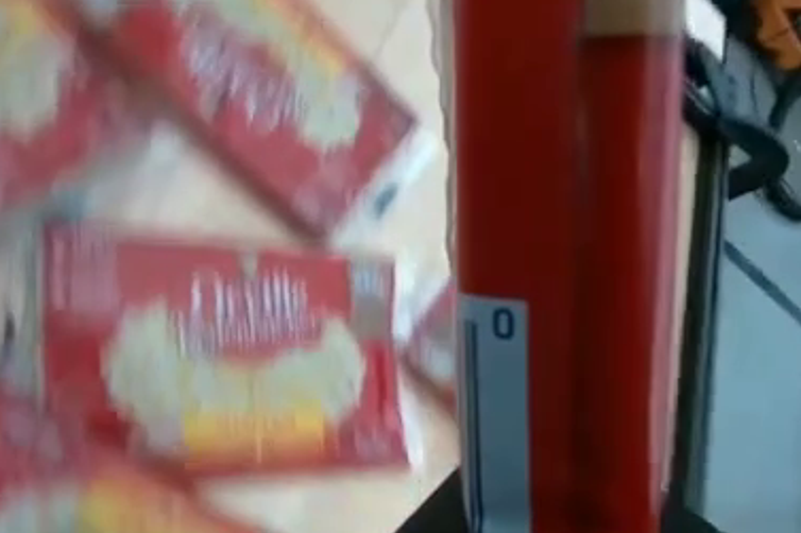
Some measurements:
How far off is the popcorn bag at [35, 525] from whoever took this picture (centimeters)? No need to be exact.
Roughly 23 cm
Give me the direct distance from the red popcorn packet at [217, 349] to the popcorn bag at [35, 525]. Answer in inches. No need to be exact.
Roughly 4 in
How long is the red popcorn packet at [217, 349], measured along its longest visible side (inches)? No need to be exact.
Roughly 6 in
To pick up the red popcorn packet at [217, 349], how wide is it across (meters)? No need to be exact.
Roughly 0.10 m
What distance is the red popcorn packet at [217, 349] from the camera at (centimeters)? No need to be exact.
Roughly 29 cm
